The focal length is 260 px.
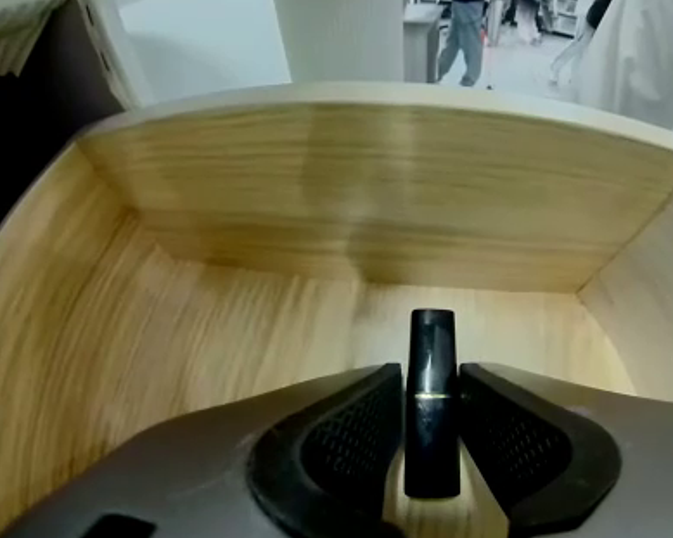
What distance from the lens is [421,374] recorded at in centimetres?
9.8

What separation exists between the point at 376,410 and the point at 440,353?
34mm

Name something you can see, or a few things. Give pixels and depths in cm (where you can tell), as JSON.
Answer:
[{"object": "open wooden drawer", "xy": [386, 185]}, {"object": "black lipstick tube", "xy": [431, 338], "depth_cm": 10.1}]

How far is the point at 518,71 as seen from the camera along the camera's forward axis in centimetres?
148.5

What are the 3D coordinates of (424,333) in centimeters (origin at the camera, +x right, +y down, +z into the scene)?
(3.5, 2.7, 10.2)

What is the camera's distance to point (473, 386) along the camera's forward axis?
0.282 feet

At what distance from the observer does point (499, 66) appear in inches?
61.76

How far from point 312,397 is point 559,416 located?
65mm

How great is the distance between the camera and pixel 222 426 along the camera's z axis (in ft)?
0.20

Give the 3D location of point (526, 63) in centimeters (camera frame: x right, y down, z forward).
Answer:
(161.3, -192.1, 152.6)

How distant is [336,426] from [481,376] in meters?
0.05

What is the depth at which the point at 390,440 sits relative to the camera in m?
0.09

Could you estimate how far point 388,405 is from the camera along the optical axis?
0.306ft

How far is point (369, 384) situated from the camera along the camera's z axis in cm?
8.6
